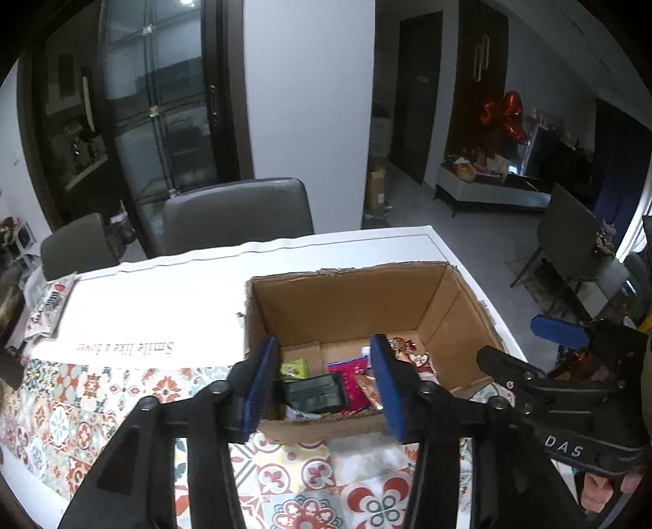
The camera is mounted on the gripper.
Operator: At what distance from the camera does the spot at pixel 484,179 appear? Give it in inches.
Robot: I'd say 72.0 inches.
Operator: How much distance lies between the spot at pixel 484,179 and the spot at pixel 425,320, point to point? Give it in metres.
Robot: Around 2.218 metres.
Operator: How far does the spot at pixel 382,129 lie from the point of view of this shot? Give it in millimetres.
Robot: About 2897 millimetres from the camera.
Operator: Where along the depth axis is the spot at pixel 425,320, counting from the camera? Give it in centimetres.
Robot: Roughly 33.9 centimetres from the viewpoint.
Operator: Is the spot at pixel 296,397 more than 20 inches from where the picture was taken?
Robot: No
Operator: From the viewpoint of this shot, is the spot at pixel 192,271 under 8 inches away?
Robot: No
